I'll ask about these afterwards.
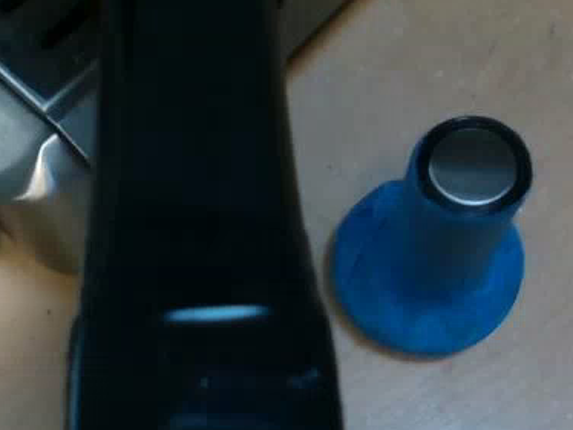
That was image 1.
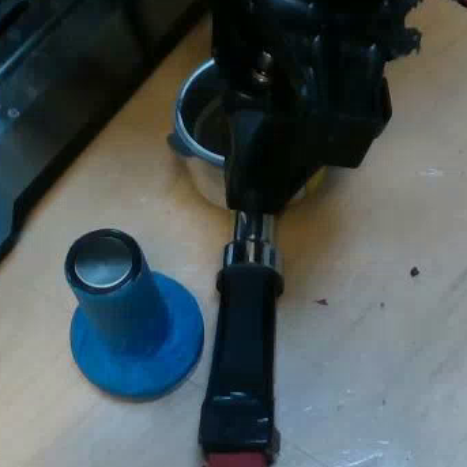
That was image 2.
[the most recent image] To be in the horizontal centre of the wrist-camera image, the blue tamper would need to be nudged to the right.
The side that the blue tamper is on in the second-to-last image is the right.
